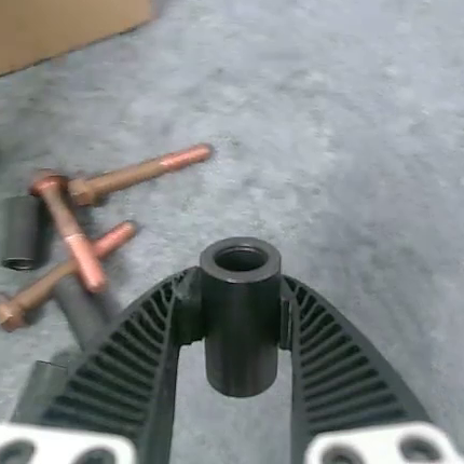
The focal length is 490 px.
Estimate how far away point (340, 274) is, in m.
0.247
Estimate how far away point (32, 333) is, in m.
0.231
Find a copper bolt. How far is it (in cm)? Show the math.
Pixel: (86, 191)
Edges: (71, 195), (208, 157)
Size in the image = sqrt((208 - 71)^2 + (195 - 157)^2) = 142 px
Physical size: about 7.3 cm
Depth = focal length * physical size / size in the image = 490 * 7.3 / 142 = 25.2 cm
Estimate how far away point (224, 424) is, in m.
0.217
